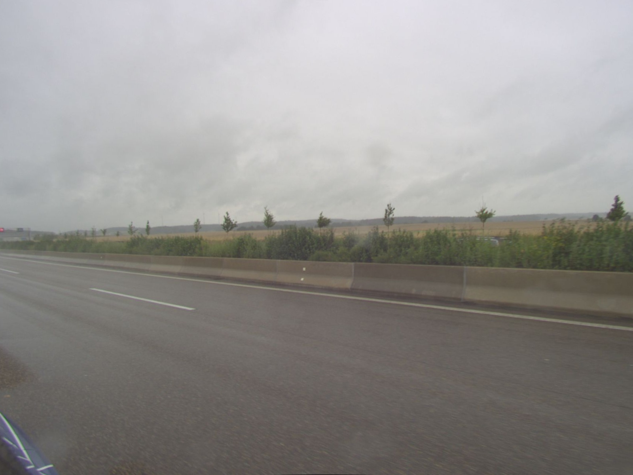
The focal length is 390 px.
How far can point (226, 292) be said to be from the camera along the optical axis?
1222 centimetres

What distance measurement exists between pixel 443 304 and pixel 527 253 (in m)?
2.30

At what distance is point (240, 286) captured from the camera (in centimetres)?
1380

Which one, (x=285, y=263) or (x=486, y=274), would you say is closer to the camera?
(x=486, y=274)

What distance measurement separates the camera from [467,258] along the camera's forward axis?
32.6ft

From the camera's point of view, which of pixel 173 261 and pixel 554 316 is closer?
pixel 554 316

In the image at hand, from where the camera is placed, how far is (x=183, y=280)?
1671 cm

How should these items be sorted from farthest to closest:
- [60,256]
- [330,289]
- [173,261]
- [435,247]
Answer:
1. [60,256]
2. [173,261]
3. [330,289]
4. [435,247]

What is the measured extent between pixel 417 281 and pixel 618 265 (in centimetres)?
433

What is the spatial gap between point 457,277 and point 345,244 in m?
4.27

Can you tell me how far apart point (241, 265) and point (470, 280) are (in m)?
9.20

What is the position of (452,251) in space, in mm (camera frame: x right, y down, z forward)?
(3579, 363, 10341)

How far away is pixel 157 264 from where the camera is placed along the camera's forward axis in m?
21.1

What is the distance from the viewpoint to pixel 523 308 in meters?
8.52

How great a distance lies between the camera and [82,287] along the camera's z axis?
45.2 ft

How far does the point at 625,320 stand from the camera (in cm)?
733

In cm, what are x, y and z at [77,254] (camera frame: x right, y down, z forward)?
(-1845, 127, 3096)

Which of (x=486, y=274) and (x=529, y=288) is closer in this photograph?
(x=529, y=288)

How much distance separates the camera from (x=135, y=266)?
22.9 metres

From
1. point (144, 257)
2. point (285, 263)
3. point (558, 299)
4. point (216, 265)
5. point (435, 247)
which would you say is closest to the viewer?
point (558, 299)

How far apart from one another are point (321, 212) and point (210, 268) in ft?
104

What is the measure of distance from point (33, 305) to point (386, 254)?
30.2 ft

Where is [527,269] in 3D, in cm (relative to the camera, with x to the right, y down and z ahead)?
(468, 69, 866)
